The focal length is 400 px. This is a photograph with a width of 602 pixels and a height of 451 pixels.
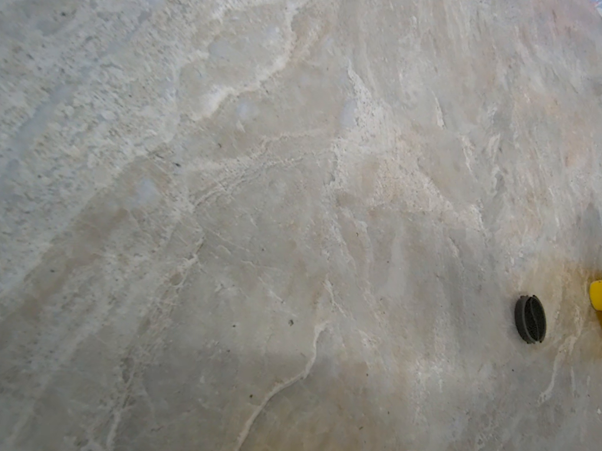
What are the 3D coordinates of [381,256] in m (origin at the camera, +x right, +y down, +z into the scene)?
(0.046, 0.017, 0.216)

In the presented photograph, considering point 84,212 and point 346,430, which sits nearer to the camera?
point 84,212

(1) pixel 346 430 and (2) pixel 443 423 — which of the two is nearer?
(1) pixel 346 430

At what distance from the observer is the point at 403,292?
8.64 inches

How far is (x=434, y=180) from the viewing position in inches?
10.19

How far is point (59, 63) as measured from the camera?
154 mm

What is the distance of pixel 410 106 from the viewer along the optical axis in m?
0.261

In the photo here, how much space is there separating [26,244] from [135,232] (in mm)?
32

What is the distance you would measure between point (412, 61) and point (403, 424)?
21.8cm

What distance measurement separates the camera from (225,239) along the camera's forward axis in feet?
0.558

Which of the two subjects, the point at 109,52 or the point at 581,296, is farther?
the point at 581,296

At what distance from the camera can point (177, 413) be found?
0.144m

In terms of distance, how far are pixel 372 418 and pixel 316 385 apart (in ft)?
0.125

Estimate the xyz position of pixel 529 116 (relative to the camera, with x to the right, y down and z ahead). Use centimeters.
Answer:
(21.8, -9.7, 36.2)

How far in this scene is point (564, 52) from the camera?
0.453 m

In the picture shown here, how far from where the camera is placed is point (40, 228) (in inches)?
5.45

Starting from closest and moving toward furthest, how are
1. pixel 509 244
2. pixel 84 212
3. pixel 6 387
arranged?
pixel 6 387 → pixel 84 212 → pixel 509 244

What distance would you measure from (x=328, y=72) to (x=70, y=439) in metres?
0.194

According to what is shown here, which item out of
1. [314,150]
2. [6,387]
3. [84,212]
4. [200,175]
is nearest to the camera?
[6,387]

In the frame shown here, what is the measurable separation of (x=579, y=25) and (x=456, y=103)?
36.7cm

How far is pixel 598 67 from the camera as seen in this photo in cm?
52.0

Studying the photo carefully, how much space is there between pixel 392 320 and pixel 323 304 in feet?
0.153

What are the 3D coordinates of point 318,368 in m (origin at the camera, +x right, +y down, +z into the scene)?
(0.008, 0.062, 0.178)
